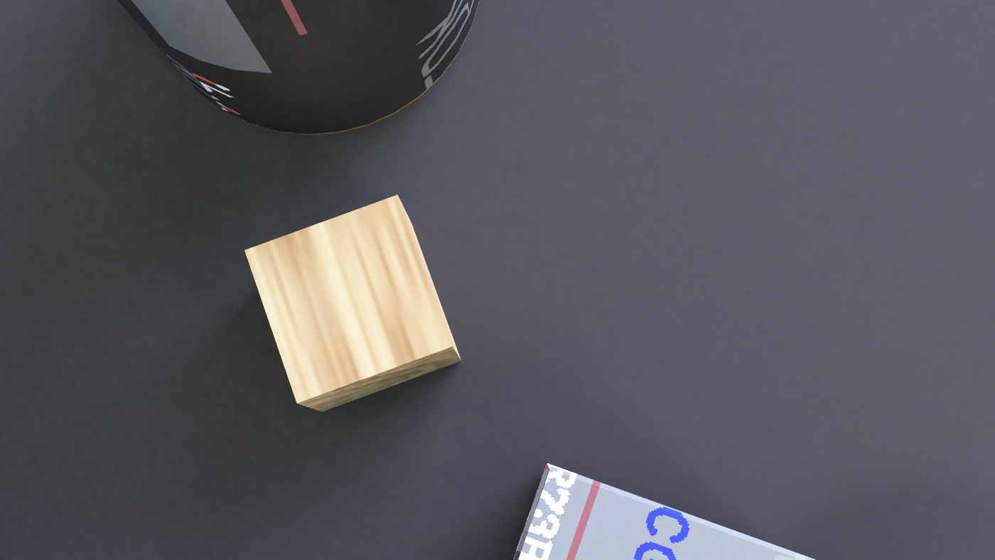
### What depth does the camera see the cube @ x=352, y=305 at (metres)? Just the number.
0.246

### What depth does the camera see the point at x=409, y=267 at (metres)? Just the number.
0.247

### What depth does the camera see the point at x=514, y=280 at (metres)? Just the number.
0.274

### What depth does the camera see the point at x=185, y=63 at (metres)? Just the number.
0.244

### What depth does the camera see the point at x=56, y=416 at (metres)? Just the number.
0.273

